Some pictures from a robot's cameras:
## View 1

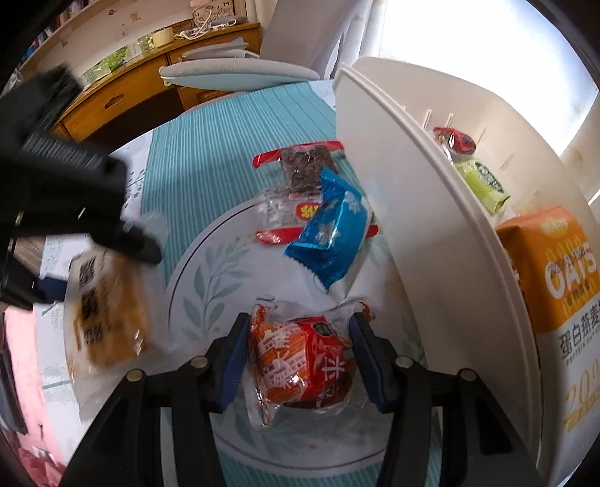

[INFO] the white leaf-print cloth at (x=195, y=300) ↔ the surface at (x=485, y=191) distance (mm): 260
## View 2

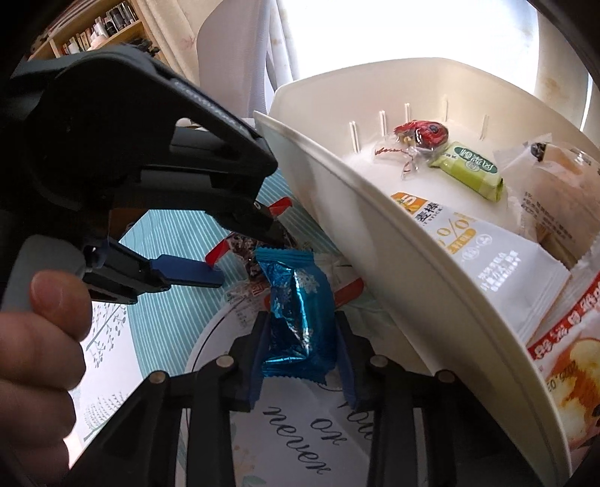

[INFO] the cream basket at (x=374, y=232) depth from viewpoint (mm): 72
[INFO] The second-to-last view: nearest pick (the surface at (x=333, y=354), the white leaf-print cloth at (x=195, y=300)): surface at (x=333, y=354)
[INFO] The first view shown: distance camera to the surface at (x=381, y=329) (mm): 128
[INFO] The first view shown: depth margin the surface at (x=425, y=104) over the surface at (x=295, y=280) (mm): 26
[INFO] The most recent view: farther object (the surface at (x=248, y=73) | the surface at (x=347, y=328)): surface at (x=248, y=73)
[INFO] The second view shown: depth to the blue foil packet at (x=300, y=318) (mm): 100
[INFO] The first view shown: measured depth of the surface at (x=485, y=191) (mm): 158
